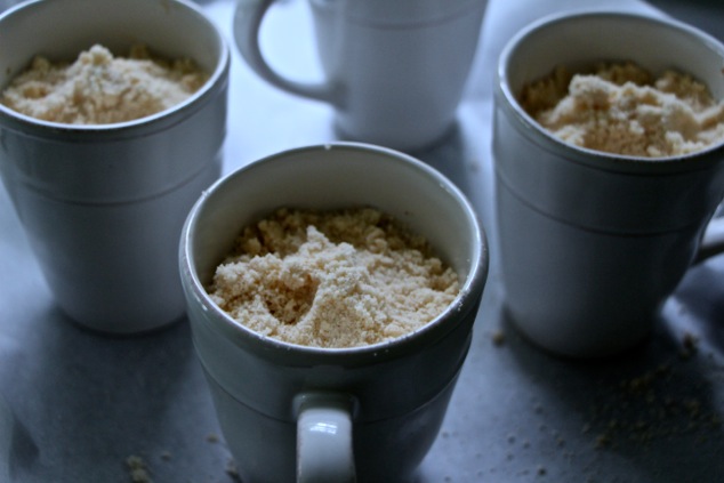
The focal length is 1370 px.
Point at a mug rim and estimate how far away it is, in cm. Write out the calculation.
Location: (339, 352)
Edges: (182, 274), (485, 272)
Span in pixels = sqrt((485 - 182)^2 + (274 - 272)^2) = 303 px
Physical span ≈ 8.7 cm
Distance from the camera = focal length * physical span / span in pixels = 1370 * 8.7 / 303 = 39.3 cm
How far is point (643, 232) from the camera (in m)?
0.467
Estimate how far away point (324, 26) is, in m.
0.570
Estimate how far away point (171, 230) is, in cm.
49.0
